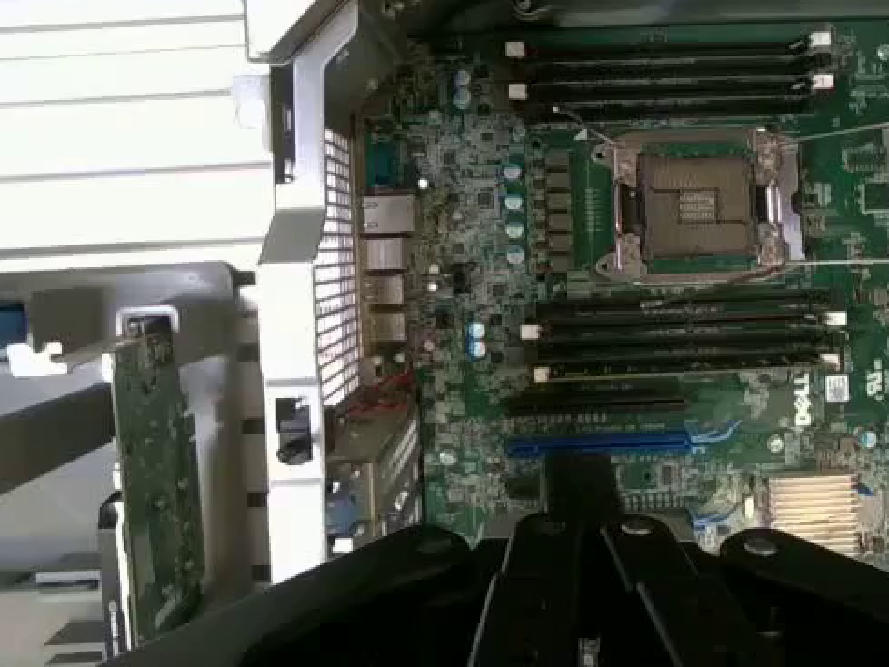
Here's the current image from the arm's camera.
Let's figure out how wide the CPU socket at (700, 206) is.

8.6 cm.

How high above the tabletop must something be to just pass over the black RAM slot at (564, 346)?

2.5 cm.

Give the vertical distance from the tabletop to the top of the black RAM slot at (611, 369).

2.9 cm.

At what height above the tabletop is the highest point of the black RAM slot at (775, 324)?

2.1 cm.

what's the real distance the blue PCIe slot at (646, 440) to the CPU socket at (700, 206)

11.8 cm.

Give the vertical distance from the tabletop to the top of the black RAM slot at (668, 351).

2.0 cm.

